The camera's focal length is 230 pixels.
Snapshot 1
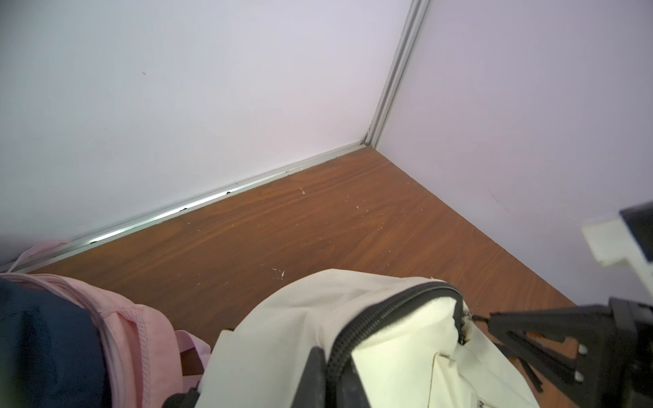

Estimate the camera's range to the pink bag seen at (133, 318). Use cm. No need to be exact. 22
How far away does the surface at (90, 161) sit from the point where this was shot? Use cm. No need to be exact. 30
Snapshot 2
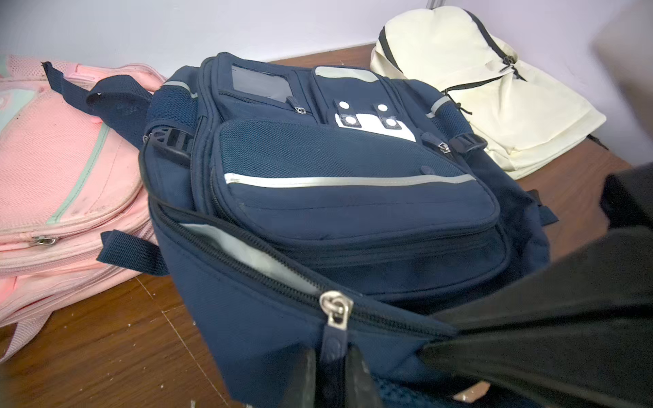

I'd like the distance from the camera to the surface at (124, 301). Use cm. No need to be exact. 21
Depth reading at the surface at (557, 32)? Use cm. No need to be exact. 42
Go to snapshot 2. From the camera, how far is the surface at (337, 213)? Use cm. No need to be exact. 15
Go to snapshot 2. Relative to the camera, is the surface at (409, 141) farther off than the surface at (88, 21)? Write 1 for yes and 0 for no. 0
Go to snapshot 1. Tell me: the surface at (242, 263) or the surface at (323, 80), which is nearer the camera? surface at (242, 263)
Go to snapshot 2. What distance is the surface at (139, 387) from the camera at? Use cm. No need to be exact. 18
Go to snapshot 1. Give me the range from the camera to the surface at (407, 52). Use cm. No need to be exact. 53
